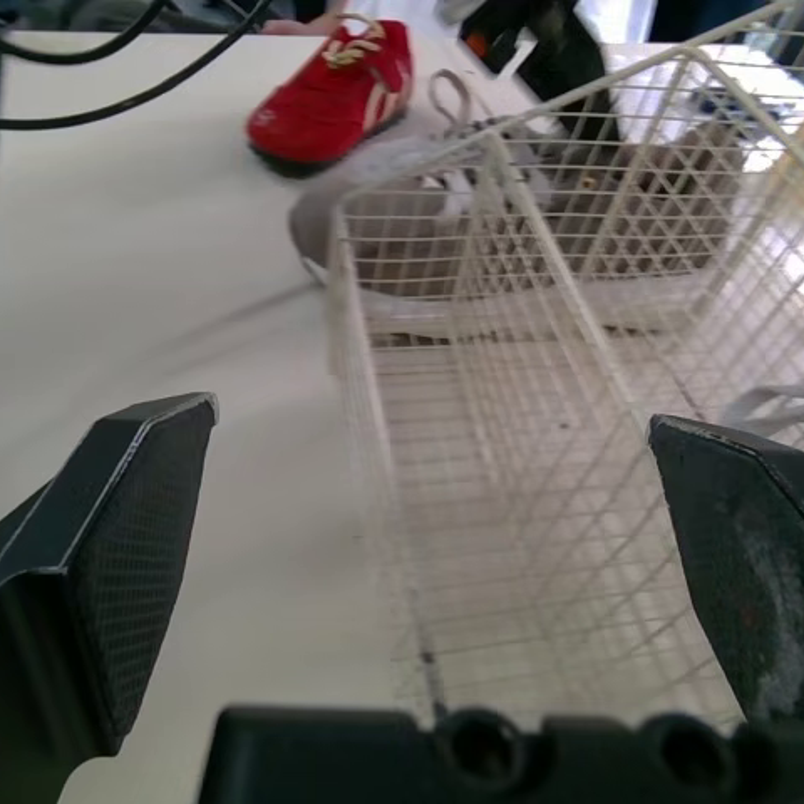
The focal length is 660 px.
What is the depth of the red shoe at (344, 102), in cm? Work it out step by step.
Real size ≈ 6.9 cm
Edge pixels: (305, 63), (375, 133)
Apparent size = √((375 − 305)² + (133 − 63)²) = 99 px
Depth = focal length × real size / apparent size = 660 × 6.9 / 99 = 46.0 cm
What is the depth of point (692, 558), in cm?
8.7
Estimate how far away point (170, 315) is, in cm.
36.4
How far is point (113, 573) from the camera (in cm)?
6.6
